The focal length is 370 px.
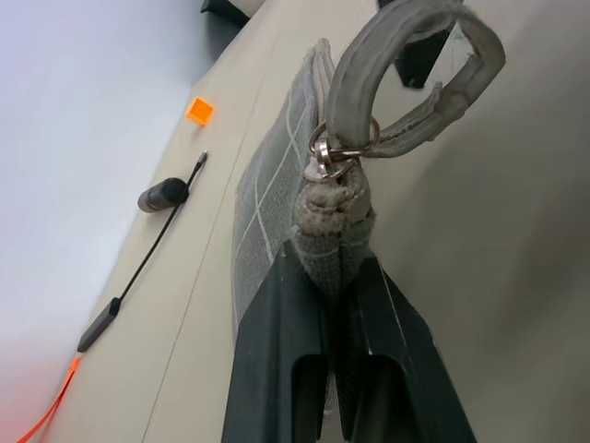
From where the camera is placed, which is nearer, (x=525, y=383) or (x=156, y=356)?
(x=525, y=383)

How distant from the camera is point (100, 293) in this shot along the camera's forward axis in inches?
23.77

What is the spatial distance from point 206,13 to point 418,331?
105.2cm

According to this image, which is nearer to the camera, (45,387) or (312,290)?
(312,290)

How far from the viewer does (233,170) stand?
35.1 centimetres

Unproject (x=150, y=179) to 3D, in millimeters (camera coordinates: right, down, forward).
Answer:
(-277, -85, 713)

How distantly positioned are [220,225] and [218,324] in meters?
0.102

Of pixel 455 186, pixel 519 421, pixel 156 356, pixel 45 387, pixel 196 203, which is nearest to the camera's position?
pixel 519 421

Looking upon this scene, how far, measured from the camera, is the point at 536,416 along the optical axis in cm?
7.9

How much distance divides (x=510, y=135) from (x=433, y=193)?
30mm

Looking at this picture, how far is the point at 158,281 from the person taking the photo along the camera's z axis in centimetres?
38.6

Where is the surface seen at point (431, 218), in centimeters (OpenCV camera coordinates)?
(4.9, -0.1, 12.7)

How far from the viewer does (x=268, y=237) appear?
137 millimetres

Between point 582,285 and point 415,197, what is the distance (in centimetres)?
6.3

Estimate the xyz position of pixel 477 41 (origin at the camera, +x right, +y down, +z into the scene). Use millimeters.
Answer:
(39, -38, 74)

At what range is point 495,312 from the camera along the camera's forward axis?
0.314ft

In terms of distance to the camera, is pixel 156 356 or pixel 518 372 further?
pixel 156 356

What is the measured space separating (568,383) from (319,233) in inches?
2.58

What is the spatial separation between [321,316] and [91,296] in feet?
2.083

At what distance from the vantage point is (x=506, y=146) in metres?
0.115

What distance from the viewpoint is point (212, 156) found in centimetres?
44.5

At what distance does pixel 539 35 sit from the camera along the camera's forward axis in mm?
126

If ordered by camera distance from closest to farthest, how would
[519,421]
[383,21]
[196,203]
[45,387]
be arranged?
[383,21], [519,421], [196,203], [45,387]
